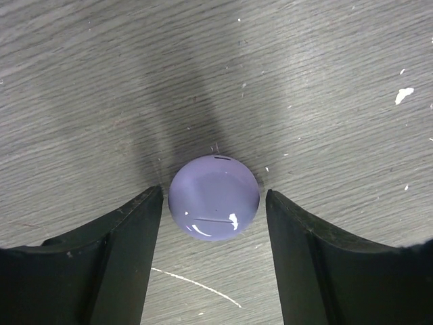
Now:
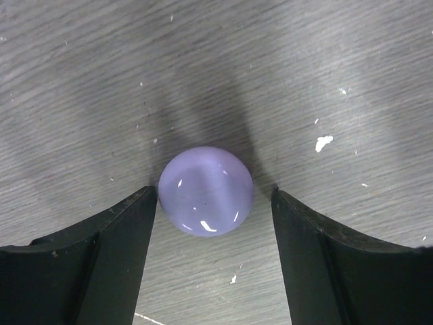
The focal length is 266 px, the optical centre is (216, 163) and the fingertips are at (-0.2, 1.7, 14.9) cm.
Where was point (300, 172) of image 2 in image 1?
[376, 125]
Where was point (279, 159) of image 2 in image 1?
[359, 110]
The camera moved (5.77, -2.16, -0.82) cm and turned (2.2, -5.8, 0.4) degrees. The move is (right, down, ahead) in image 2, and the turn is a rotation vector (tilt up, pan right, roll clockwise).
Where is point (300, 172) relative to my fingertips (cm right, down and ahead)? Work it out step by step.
Match in image 1: (376, 125)
Lens distortion: small
Without the rotation = (376, 125) rotated by (-2.2, 5.8, -0.4) degrees = (414, 132)
Shift in x = 414 - 300 = 114 px
Pixels from centre = 414 - 216 = 198 px
Depth = (focal length * move right - pixels from centre * move ahead) / shift = (266 * 5.77 - 198 * (-0.82)) / 114 = (1534.82 - (-162.36)) / 114 = 1697.18 / 114 = 14.9 cm
Right of the camera = (x - centre x) * depth / focal length = (300 - 216) * 14.9 / 266 = 4.7 cm
Down from the camera = (y - centre y) * depth / focal length = (172 - 163) * 14.9 / 266 = 0.5 cm
From the fingertips = (right, down, depth) - fingertips = (4.7, 0.5, 14.9) - (-0.2, 1.7, 14.9) = (4.9, -1.2, 0.0) cm
Between the fingers? maybe
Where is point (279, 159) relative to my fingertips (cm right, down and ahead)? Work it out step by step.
Match in image 1: (359, 110)
Lens distortion: small
Without the rotation = (359, 110) rotated by (-2.2, 5.8, -0.4) degrees = (394, 116)
Shift in x = 394 - 279 = 115 px
Pixels from centre = 394 - 216 = 178 px
Depth = (focal length * move right - pixels from centre * move ahead) / shift = (266 * 5.77 - 178 * (-0.82)) / 115 = (1534.82 - (-145.96)) / 115 = 1680.78 / 115 = 14.6 cm
Right of the camera = (x - centre x) * depth / focal length = (279 - 216) * 14.6 / 266 = 3.5 cm
Down from the camera = (y - centre y) * depth / focal length = (159 - 163) * 14.6 / 266 = -0.2 cm
From the fingertips = (right, down, depth) - fingertips = (3.5, -0.2, 14.6) - (-0.2, 1.7, 14.9) = (3.7, -1.9, -0.3) cm
Between the fingers? maybe
